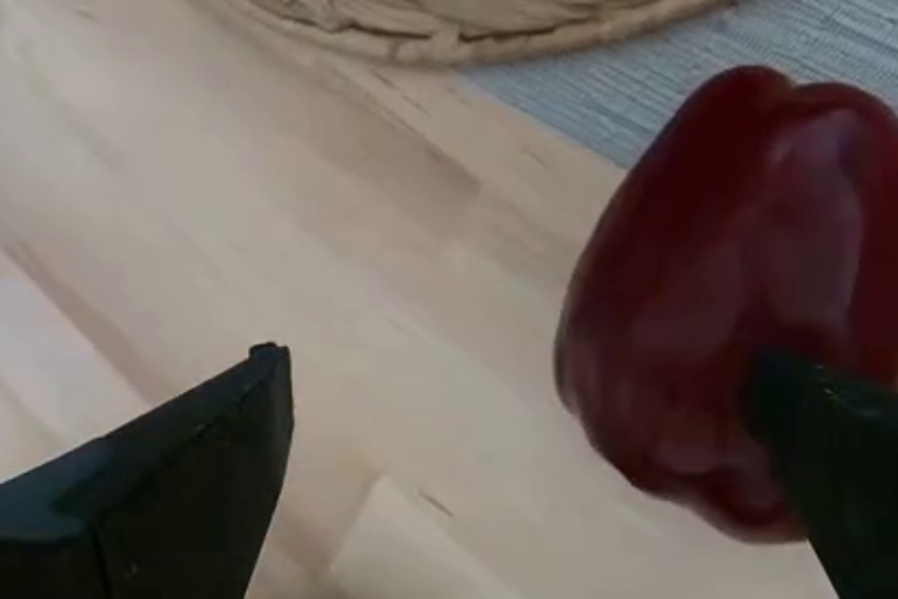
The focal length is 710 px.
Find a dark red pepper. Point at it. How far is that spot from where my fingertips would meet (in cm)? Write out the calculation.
Where the fingertips would meet: at (537, 375), depth: about 10.9 cm
Dark red pepper: at (761, 312), depth: about 11.4 cm
Forward = object depth - fingertip depth = 11.4 - 10.9 = 0.5 cm
Right of the fingertips: about 3.7 cm
Down from the fingertips: about -0.9 cm
Total distance = sqrt(forward^2 + right^2 + down^2) = sqrt(0.5^2 + 3.7^2 + (-0.9)^2) = 3.8 cm
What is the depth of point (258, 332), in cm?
24.0
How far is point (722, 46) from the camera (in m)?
0.173
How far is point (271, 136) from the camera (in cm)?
23.6
